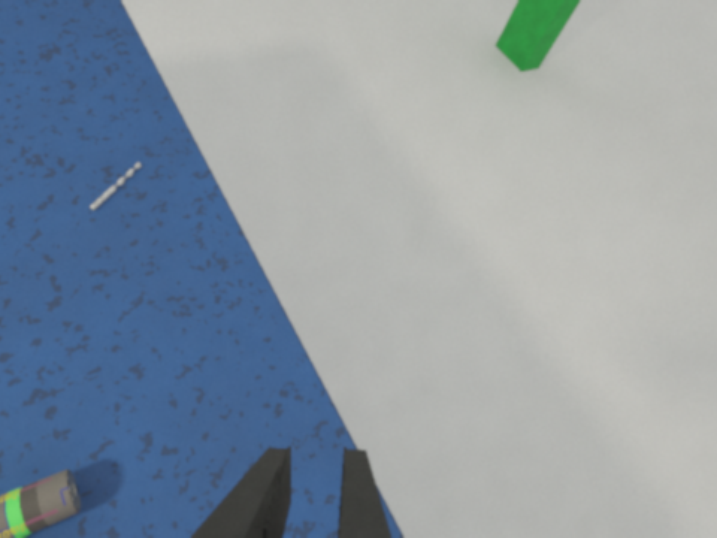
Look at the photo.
[request] How far back from the lens is the battery located at (11, 511)?
Options: 20.8 centimeters | 34.8 centimeters
[reply] 20.8 centimeters
[request] depth of the spot at pixel (194, 416)
Options: 50.3 centimeters | 26.8 centimeters
[reply] 26.8 centimeters
[request] From where the camera stands, is the spot at pixel (499, 535) or the spot at pixel (220, 522) closer?
Options: the spot at pixel (220, 522) | the spot at pixel (499, 535)
[reply] the spot at pixel (220, 522)
[request] Let me know the depth of the spot at pixel (48, 227).
Options: 7.7 centimeters | 30.8 centimeters | 15.4 centimeters
[reply] 30.8 centimeters
